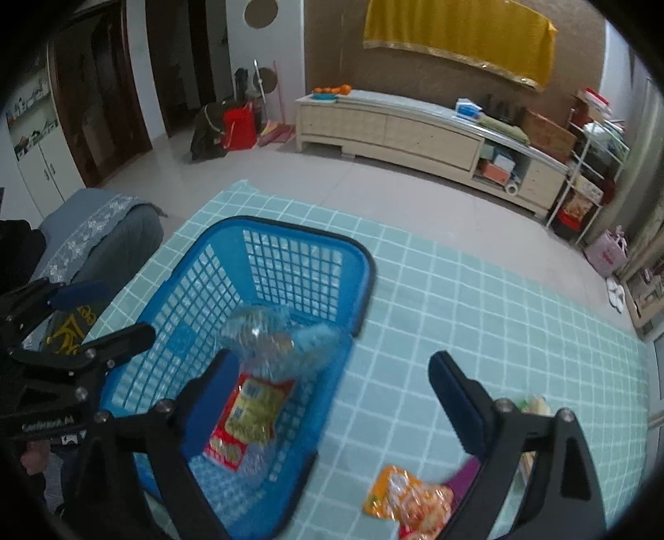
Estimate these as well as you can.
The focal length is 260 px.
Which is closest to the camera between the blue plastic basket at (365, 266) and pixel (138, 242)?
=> the blue plastic basket at (365, 266)
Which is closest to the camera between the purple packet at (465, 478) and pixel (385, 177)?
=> the purple packet at (465, 478)
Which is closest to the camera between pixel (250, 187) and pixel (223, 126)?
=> pixel (250, 187)
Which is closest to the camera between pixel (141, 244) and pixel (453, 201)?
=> pixel (141, 244)
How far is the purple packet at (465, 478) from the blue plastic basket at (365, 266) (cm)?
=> 26.0 cm
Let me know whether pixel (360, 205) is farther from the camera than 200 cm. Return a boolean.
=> false
